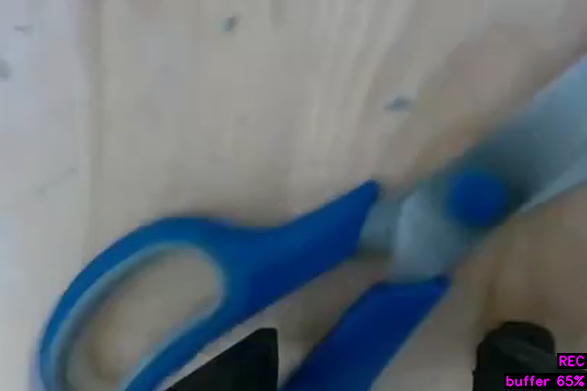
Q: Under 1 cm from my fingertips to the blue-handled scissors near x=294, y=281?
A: no
